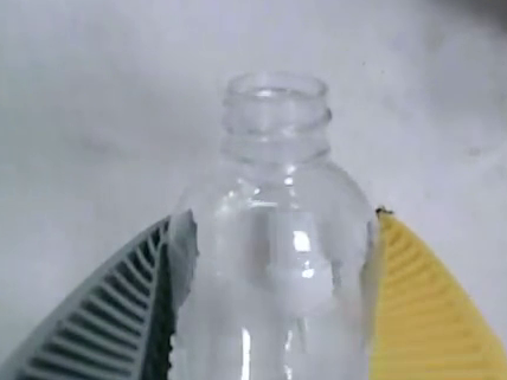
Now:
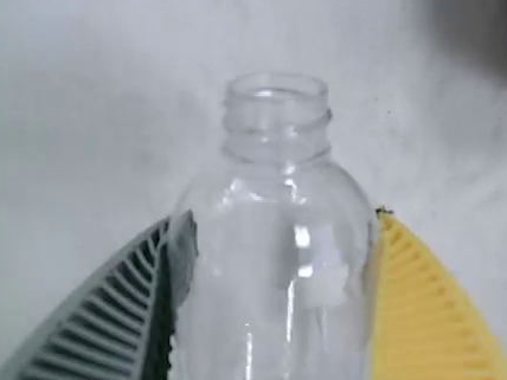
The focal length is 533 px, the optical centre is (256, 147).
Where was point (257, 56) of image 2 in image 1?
[217, 14]
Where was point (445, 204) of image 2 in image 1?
[444, 182]
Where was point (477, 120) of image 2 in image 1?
[480, 81]
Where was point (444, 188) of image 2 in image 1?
[442, 164]
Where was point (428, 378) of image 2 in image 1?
on the gripper
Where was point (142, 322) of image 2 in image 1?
on the gripper
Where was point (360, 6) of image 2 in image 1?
out of view
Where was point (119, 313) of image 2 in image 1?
on the gripper
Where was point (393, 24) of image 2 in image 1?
out of view
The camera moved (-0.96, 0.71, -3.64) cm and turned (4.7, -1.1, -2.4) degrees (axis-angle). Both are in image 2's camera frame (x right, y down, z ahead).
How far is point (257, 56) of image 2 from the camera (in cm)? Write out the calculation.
Match in image 1: (217, 14)
Lens distortion: small
With the camera's turn undone = (217, 14) rotated by (-4.7, 1.1, 2.4) degrees = (232, 58)
Disparity in x = 232 - 257 = -25 px
Pixels from centre = 232 - 256 = -24 px
Depth = (focal length * move right - pixels from centre * move ahead) / disparity = (533 * (-0.96) - (-24) * (-3.64)) / (-25) = (-511.68 - 87.36) / (-25) = -599.04 / (-25) = 24.0 cm
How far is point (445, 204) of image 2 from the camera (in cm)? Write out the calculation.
Match in image 1: (444, 182)
Lens distortion: small
With the camera's turn undone = (444, 182) rotated by (-4.7, 1.1, 2.4) degrees = (455, 235)
Disparity in y = 235 - 204 = 31 px
Pixels from centre = 235 - 147 = 88 px
Depth = (focal length * move down - pixels from centre * move ahead) / disparity = (533 * 0.71 - 88 * (-3.64)) / 31 = (378.43 - (-320.32)) / 31 = 698.75 / 31 = 22.5 cm
